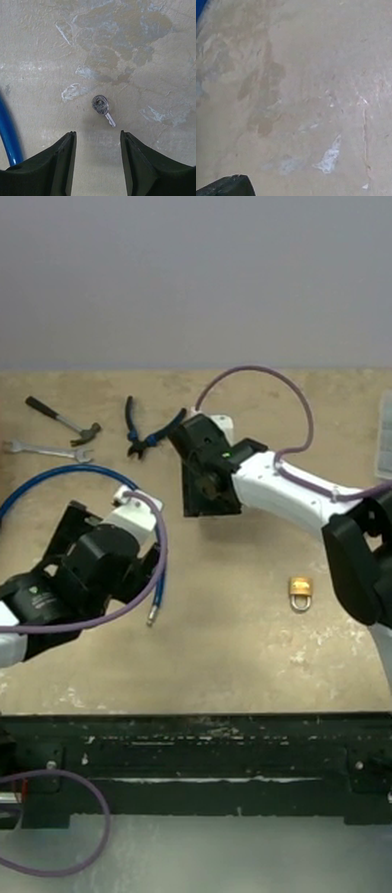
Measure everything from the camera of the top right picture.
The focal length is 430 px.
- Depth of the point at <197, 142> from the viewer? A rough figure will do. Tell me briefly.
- Measured from the camera, the point at <197, 142> is 0.38 m away.
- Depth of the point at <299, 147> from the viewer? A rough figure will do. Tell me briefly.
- Measured from the camera, the point at <299, 147> is 0.33 m away.
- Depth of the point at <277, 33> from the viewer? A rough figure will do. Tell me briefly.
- Measured from the camera, the point at <277, 33> is 0.36 m away.
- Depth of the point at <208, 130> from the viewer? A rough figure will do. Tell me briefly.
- Measured from the camera, the point at <208, 130> is 0.38 m away.
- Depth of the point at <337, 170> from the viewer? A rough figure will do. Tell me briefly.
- Measured from the camera, the point at <337, 170> is 0.31 m away.
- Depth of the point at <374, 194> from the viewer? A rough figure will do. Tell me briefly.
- Measured from the camera, the point at <374, 194> is 0.29 m away.
